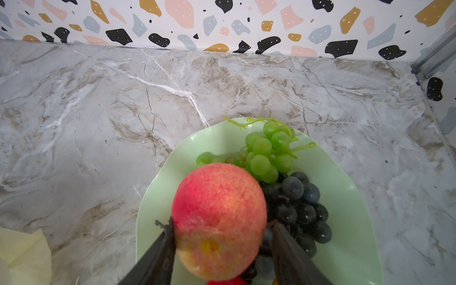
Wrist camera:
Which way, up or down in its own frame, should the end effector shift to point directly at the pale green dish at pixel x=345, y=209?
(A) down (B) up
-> A
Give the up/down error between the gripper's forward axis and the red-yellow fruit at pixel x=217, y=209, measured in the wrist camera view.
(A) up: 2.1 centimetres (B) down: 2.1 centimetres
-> A
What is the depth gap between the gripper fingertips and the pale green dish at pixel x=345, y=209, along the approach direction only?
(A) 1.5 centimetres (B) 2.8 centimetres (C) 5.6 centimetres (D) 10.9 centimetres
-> C
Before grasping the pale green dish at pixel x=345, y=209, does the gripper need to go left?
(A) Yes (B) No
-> B
